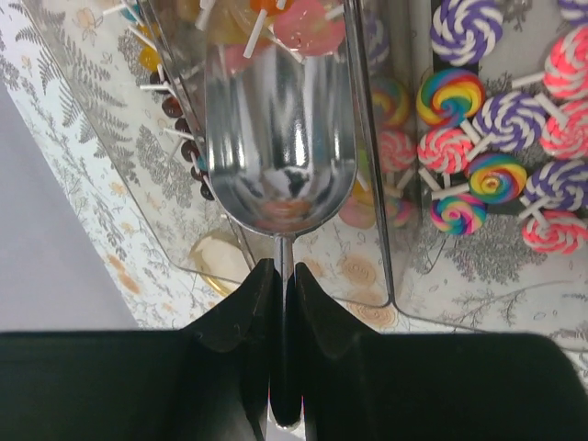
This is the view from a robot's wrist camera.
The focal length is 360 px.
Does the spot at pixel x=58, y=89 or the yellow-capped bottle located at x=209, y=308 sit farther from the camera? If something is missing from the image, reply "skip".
skip

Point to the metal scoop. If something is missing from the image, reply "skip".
x=280, y=138

